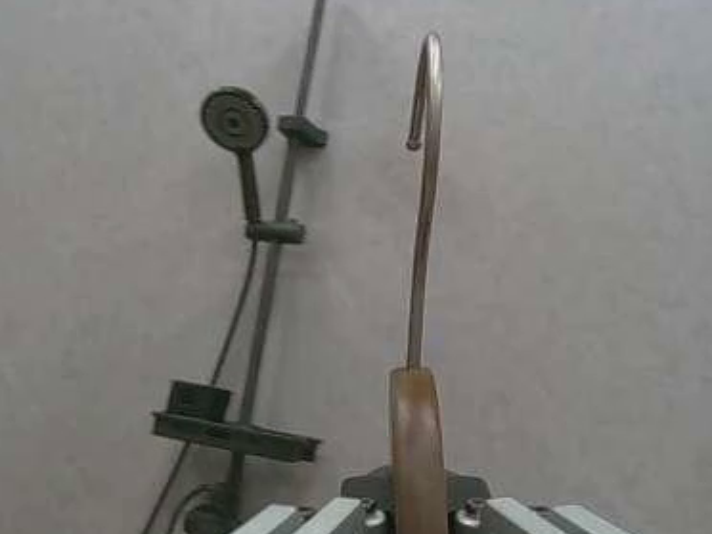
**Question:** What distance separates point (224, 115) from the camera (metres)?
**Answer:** I'd say 1.24 meters.

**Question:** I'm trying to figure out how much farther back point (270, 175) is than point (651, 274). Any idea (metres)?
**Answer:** Just about 0.24 meters.

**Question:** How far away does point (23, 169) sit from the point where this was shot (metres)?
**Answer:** It's about 1.63 meters away.

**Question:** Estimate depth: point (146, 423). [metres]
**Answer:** I'd say 1.41 meters.

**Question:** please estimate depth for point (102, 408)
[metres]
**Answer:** About 1.44 meters.

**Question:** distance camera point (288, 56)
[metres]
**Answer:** Estimated at 1.47 meters.

